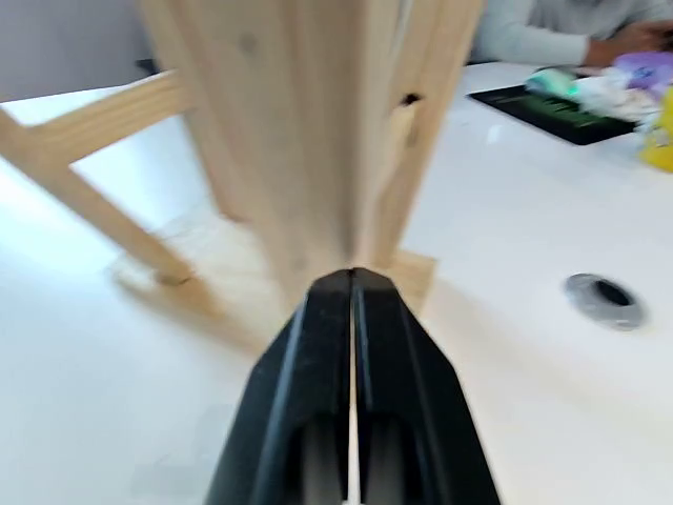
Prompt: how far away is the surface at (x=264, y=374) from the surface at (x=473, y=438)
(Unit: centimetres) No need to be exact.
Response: 4 centimetres.

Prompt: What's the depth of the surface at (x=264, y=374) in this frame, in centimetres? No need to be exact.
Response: 6 centimetres.

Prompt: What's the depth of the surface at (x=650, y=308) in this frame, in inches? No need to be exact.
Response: 10 inches.

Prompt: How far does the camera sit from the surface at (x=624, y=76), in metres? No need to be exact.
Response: 0.56 metres.

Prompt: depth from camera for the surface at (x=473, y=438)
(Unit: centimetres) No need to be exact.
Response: 5 centimetres.

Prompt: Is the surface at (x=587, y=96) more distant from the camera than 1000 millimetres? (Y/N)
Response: N.

